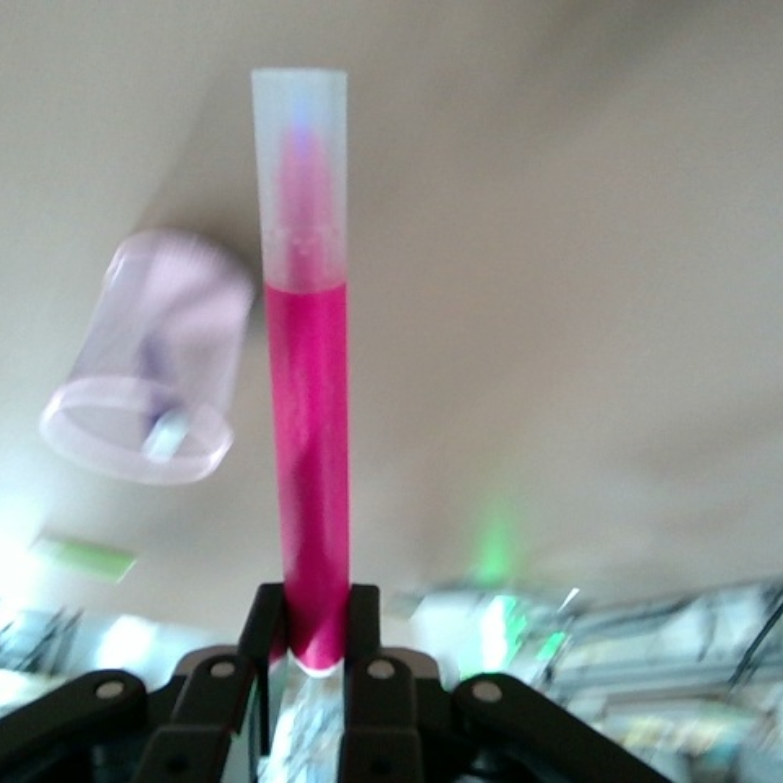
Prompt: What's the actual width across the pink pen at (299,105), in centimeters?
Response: 1.4 cm

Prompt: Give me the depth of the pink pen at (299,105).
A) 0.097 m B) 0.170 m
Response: A)

